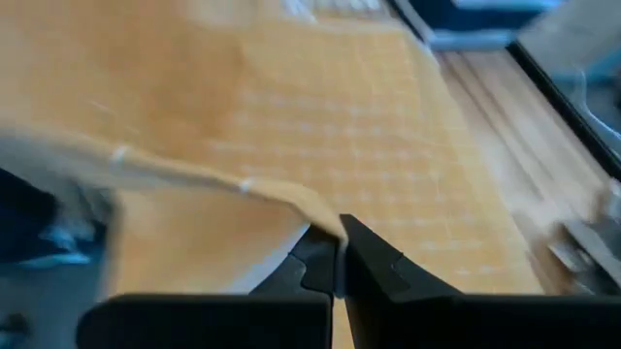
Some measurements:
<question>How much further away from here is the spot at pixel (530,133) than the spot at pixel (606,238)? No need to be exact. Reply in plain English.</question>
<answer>Around 0.16 meters, I think.</answer>
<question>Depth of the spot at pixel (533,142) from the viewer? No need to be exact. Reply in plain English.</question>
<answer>Roughly 0.53 meters from the viewpoint.</answer>
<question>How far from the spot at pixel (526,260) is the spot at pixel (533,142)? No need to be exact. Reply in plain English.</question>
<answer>The distance is about 0.24 meters.</answer>
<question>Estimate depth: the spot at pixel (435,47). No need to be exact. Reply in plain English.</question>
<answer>Approximately 0.59 meters.</answer>
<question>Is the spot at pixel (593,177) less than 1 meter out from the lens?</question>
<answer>Yes</answer>
